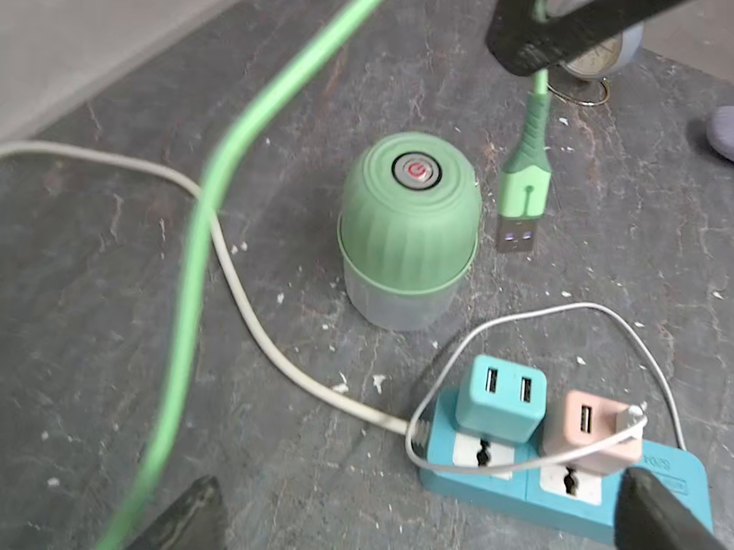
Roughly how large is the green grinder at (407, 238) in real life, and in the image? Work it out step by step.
Physical size ≈ 12.1 cm
Endpoints: (397, 329), (420, 134)
Apparent size = √((420 − 397)² + (329 − 134)²) = 196 px
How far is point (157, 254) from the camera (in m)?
0.37
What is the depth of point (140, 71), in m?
0.49
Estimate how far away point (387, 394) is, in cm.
32.7
